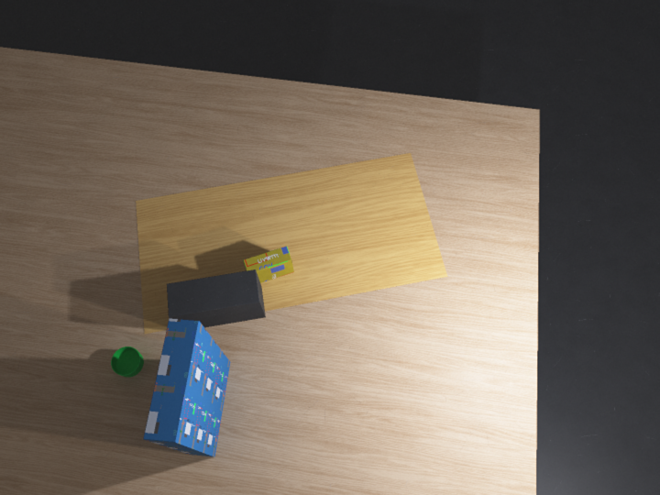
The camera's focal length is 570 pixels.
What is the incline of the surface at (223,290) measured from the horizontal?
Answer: 0 deg
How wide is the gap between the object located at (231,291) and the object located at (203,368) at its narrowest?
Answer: 59mm
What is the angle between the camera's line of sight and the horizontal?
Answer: 66 deg
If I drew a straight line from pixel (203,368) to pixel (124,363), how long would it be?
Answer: 260mm
